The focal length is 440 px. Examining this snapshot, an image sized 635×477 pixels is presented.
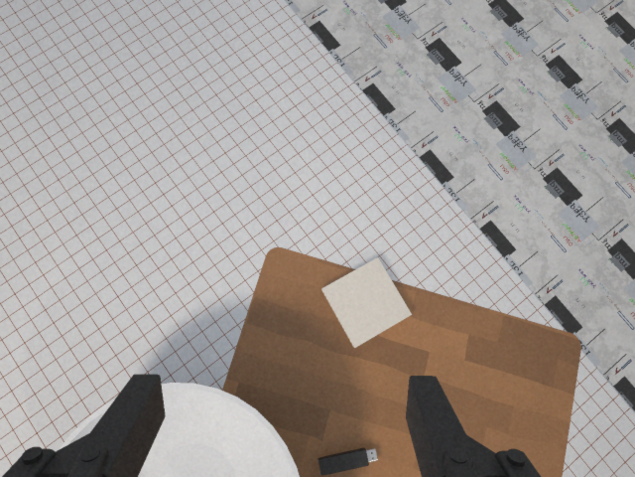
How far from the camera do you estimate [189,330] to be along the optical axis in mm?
332

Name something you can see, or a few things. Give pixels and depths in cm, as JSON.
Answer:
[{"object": "plug", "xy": [346, 460], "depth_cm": 30.9}, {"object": "tile", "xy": [366, 302], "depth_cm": 33.5}]

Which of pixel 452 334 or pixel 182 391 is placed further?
pixel 452 334

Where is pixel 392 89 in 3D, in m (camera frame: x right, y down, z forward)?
(0.216, -0.428, 1.271)

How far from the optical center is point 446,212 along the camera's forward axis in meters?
0.360

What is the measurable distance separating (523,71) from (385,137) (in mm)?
1153

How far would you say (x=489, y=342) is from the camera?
338 mm

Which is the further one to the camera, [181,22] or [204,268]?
[181,22]

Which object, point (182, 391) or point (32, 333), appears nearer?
point (182, 391)

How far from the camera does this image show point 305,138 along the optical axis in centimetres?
37.0

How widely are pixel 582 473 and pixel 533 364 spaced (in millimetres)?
82

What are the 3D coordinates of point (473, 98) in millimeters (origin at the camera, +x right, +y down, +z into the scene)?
(452, -403, 1274)

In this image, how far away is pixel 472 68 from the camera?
4.253ft

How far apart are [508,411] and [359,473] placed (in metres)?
0.119

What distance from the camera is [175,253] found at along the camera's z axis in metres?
0.344

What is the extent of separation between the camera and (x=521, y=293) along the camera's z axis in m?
0.348

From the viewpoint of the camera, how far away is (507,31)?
1.328 metres

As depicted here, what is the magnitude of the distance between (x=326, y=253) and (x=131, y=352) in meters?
0.164
